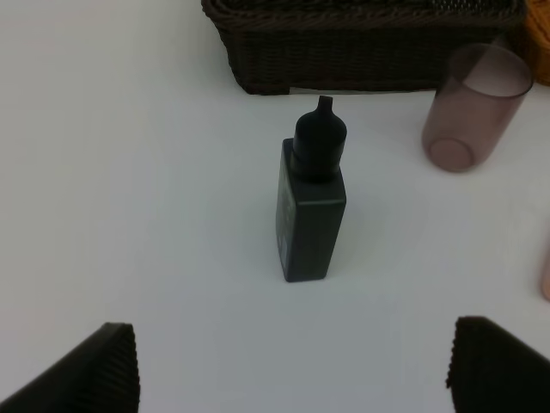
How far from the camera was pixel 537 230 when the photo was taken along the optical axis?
46.0 cm

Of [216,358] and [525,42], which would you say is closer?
[216,358]

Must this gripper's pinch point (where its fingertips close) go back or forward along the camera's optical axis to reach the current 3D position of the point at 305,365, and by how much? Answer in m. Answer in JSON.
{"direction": "forward", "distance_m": 0.249}

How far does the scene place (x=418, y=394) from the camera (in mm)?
365

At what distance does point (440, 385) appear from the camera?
1.213 feet

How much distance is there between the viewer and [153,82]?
1.802 ft

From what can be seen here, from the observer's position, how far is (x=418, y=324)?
39.8 cm

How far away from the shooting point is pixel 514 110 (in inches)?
16.98

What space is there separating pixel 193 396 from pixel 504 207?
1.025 ft

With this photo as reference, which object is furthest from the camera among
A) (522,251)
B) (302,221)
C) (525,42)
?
(525,42)

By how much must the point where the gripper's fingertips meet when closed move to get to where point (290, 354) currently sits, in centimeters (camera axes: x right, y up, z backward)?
(0.4, -7.5, -25.3)

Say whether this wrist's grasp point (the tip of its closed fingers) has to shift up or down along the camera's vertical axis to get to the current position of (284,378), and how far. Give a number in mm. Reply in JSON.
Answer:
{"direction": "down", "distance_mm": 88}

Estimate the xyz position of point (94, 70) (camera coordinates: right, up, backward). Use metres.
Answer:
(-0.195, 0.145, -0.554)

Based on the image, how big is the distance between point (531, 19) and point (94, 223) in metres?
0.47

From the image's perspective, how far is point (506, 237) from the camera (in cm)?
45.3

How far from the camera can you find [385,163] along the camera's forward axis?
0.50 metres

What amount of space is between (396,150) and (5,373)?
37.7 centimetres

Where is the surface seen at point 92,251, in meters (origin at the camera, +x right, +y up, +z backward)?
(-0.150, -0.034, -0.419)

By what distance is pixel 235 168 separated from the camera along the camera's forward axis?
484mm

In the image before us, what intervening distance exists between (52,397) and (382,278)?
1.165ft

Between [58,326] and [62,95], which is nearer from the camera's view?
[58,326]

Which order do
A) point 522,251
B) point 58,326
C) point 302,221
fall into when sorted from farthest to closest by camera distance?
point 522,251
point 58,326
point 302,221

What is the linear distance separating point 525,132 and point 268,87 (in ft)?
0.87

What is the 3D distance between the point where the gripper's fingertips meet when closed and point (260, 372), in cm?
25.9

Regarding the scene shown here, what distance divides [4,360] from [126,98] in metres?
0.28

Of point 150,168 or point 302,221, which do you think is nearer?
point 302,221

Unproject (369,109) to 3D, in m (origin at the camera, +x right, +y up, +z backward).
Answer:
(0.093, 0.103, -0.542)
